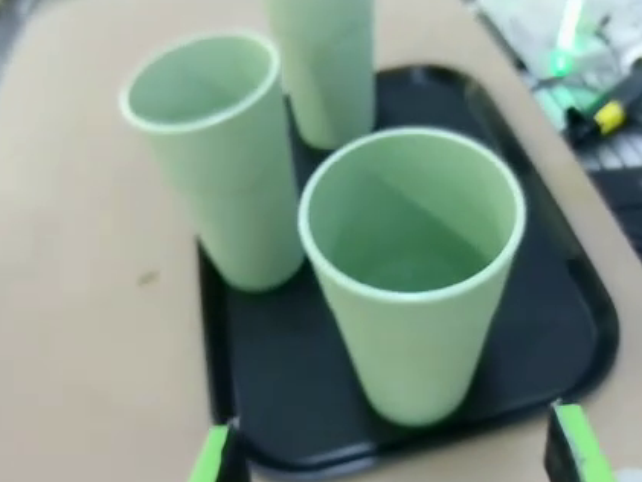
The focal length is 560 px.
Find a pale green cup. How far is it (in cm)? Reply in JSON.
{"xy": [410, 215], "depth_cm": 27.1}
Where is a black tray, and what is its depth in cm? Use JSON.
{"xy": [282, 379], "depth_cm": 34.3}
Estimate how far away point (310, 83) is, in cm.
40.0
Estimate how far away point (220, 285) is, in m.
0.390
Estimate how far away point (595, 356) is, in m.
0.327
